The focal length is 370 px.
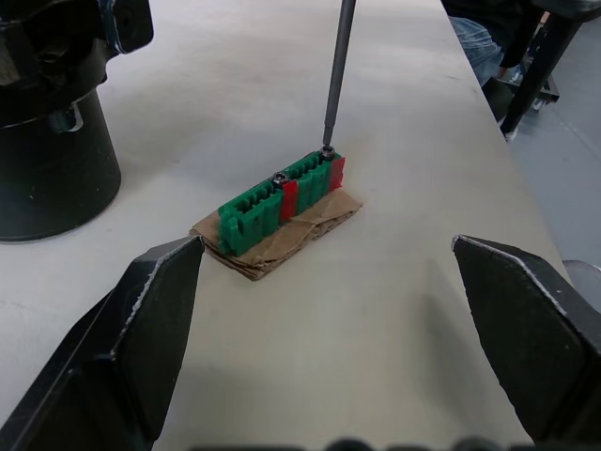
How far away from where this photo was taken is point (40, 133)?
8.9cm

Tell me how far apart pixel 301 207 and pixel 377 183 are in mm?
37

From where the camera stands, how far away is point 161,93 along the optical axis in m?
0.17

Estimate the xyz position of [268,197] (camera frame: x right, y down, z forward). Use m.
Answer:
(-0.009, -0.008, 0.108)

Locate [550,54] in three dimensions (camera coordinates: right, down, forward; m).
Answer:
(0.478, -0.325, 0.691)

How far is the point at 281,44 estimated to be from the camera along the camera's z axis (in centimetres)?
22.6

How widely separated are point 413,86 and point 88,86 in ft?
0.55

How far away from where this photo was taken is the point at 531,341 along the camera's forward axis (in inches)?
2.69

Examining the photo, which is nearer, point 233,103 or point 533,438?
point 533,438

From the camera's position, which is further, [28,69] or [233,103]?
[233,103]

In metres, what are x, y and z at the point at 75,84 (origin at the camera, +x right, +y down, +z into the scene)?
(-0.052, -0.033, 0.085)

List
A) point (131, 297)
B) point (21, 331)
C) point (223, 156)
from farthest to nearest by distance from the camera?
point (223, 156), point (21, 331), point (131, 297)

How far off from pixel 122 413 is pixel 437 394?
6.7 centimetres

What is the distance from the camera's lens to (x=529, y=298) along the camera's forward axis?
7.0cm

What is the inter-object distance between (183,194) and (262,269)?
0.04 metres

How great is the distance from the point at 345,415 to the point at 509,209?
10.0cm

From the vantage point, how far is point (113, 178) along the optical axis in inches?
4.68

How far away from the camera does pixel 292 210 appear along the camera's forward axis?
115 mm

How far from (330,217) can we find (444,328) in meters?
0.05

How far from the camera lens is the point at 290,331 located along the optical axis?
9.5cm

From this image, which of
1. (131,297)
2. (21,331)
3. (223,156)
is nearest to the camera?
(131,297)

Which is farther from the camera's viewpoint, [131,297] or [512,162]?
[512,162]

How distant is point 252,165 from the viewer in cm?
14.1
